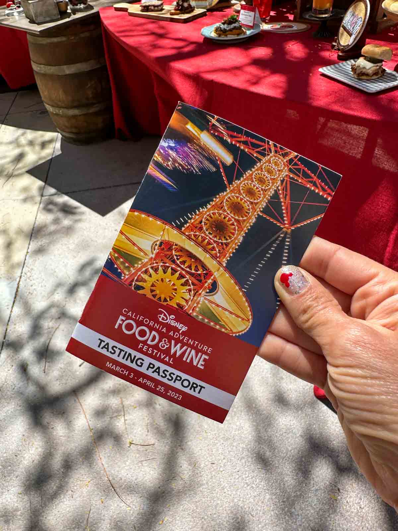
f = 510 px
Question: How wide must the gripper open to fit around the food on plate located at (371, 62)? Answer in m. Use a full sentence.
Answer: The width of the food on plate located at (371, 62) is 0.11 metres.

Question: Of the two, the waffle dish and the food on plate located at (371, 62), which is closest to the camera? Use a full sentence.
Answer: The waffle dish and the food on plate located at (371, 62) differ in depth, and the closer of them is the food on plate.

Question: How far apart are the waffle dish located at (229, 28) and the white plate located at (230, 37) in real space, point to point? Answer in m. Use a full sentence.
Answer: The 3D distance between the waffle dish located at (229, 28) and the white plate located at (230, 37) comes to 0.05 metres.

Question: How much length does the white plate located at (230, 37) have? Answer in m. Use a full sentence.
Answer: A ruler laid along the white plate located at (230, 37) would read about 0.25 metres.

